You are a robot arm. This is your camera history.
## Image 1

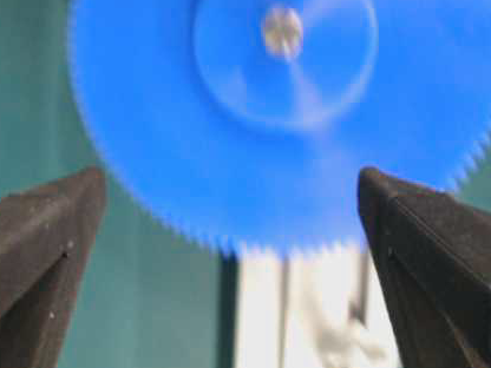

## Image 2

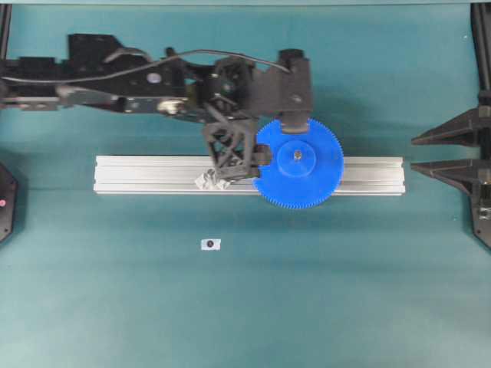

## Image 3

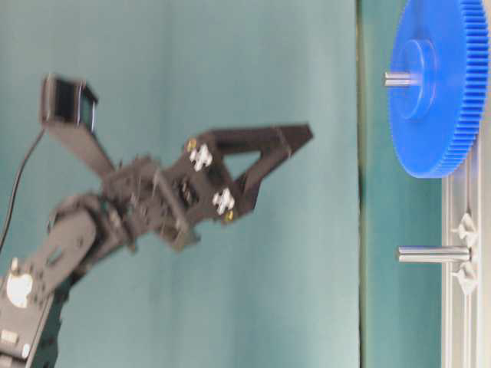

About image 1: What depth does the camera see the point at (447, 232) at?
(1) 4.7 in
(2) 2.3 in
1
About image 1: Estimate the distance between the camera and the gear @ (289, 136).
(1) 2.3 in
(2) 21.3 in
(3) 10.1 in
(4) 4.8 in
3
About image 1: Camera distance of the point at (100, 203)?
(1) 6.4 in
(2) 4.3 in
1
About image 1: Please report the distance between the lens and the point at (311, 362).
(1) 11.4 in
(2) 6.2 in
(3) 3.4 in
1
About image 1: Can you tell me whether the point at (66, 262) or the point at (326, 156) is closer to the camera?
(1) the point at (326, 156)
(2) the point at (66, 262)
2
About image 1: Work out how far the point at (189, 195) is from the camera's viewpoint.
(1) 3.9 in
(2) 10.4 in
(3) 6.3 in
2
